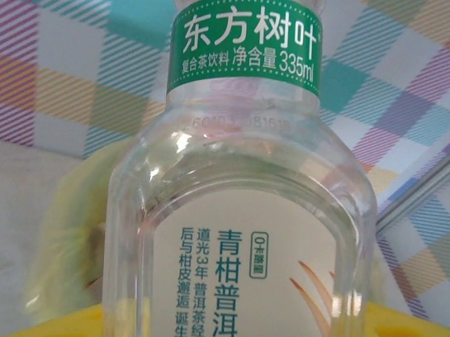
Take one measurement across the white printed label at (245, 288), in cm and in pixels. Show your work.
True size ~ 3.3 cm
Edge pixels: (153, 288), (331, 288)
Size in pixels = 331 - 153 = 178 px
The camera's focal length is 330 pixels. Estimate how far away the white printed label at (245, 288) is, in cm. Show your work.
Depth = focal length * true size / size in pixels = 330 * 3.3 / 178 = 6.1 cm
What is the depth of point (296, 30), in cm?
7.9
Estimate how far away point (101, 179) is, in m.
0.249
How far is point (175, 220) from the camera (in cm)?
6.1
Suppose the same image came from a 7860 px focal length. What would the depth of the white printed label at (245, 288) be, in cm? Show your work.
Depth = focal length * true size / size in pixels = 7860 * 3.3 / 178 = 145.7 cm
